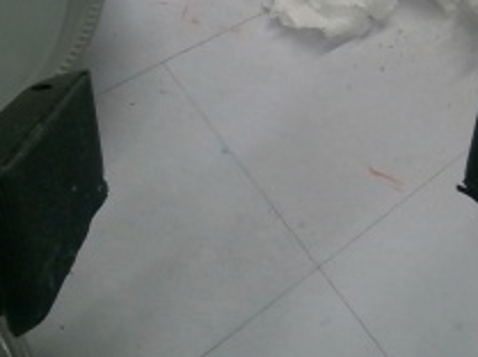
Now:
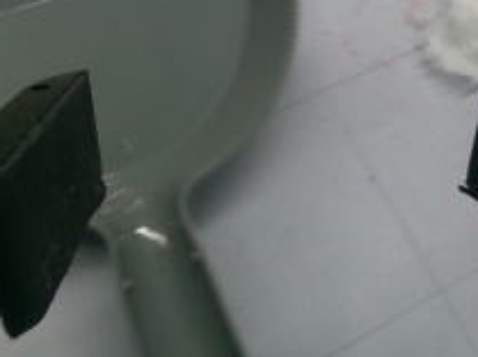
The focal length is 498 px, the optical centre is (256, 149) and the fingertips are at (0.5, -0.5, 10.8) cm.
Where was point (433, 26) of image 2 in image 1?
out of view
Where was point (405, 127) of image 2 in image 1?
[259, 90]
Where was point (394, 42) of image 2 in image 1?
[239, 6]
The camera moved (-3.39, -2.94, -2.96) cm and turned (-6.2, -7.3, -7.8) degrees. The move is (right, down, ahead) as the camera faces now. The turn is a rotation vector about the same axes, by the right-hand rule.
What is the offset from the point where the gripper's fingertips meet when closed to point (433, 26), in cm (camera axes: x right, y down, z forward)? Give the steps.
In image 1: out of view, so can't triangulate
Estimated depth ~ 22.4 cm
Right of the camera = (x - centre x) * depth / focal length = (433 - 256) * 22.4 / 498 = 8.0 cm
Down from the camera = (y - centre y) * depth / focal length = (26 - 149) * 22.4 / 498 = -5.5 cm
Offset = (right, down, depth) - fingertips = (8.0, -5.5, 22.4) - (0.5, -0.5, 10.8) = (7.5, -5.0, 11.6) cm
Would closing now pinch that exact spot? no
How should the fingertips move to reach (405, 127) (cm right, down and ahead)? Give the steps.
In image 1: (259, 90)
Lens distortion: small
Without the rotation = (259, 90) rotated by (6.2, 7.3, 7.8) degrees = (335, 39)
Shift in y = 39 - 127 = -88 px
Pixels from centre = 39 - 149 = -110 px
Depth = (focal length * move down - pixels from centre * move ahead) / shift = (498 * (-2.94) - (-110) * (-2.96)) / (-88) = (-1464.12 - 325.6) / (-88) = -1789.72 / (-88) = 20.3 cm
Right of the camera = (x - centre x) * depth / focal length = (405 - 256) * 20.3 / 498 = 6.1 cm
Down from the camera = (y - centre y) * depth / focal length = (127 - 149) * 20.3 / 498 = -0.9 cm
Offset = (right, down, depth) - fingertips = (6.1, -0.9, 20.3) - (0.5, -0.5, 10.8) = (5.6, -0.4, 9.5) cm
Would closing now pinch that exact spot? no
